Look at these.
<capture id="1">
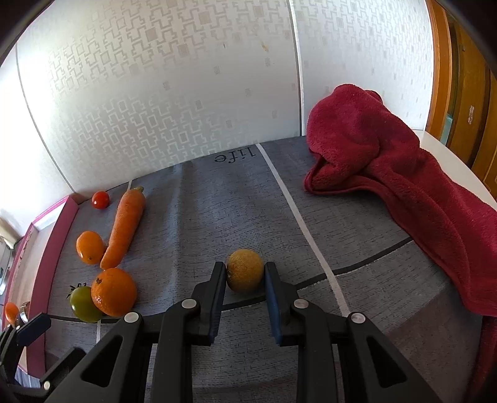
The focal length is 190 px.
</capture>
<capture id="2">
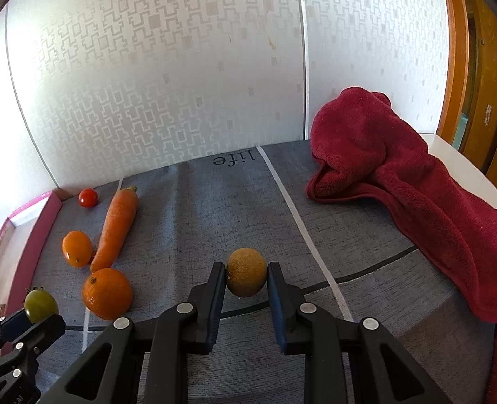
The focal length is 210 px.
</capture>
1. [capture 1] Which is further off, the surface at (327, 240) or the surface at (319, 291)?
The surface at (327, 240)
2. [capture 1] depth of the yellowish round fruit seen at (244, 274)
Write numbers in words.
Four inches
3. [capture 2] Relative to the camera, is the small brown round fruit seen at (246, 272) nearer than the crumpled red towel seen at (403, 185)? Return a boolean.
True
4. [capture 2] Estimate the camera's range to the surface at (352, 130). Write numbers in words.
Eight inches
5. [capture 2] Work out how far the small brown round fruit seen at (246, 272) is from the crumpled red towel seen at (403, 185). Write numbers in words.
Six inches
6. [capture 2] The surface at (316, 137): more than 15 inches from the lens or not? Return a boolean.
False
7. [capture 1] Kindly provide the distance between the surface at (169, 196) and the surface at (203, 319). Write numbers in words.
Six inches
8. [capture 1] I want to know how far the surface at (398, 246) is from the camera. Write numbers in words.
Five inches
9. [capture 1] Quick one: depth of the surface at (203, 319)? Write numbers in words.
Three inches
